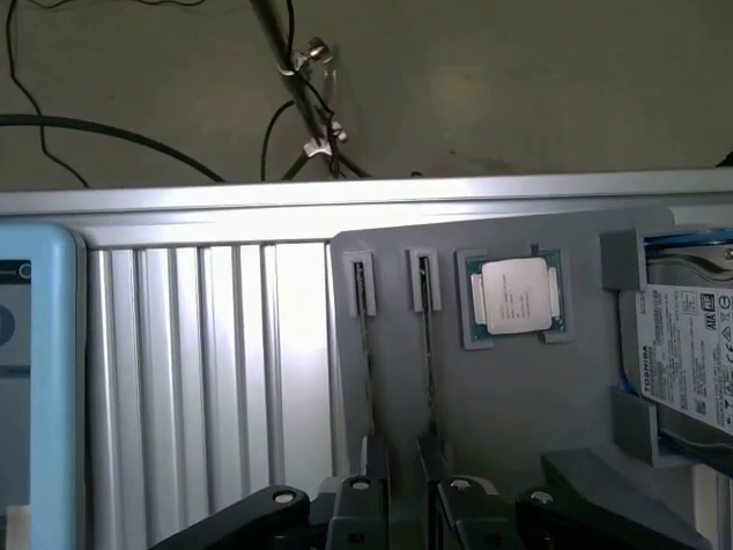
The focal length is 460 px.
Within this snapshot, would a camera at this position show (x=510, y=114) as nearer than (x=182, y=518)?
No

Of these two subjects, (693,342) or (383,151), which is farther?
(383,151)

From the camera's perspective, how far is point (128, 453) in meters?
0.281

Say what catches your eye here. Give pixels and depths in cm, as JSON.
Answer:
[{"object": "grey plastic holder", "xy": [516, 402], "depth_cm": 27.4}, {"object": "square silver processor", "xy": [513, 294], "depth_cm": 25.9}]

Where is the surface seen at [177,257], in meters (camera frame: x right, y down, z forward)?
(-0.118, -0.011, 0.283)

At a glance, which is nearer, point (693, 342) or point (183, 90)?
point (693, 342)

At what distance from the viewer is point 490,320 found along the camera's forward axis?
26.0 centimetres

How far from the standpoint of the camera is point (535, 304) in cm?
26.0

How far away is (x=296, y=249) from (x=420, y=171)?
0.910 metres

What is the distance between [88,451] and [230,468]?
0.090 m

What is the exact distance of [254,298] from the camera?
0.284 meters

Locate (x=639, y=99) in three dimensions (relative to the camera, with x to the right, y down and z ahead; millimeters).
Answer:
(697, -446, 1154)

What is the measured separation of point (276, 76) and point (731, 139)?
1162 millimetres

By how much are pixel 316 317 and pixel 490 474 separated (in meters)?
0.143

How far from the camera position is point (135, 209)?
0.921ft

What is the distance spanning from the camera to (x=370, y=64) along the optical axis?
3.765 ft

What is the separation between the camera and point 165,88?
44.91 inches

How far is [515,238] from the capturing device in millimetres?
271
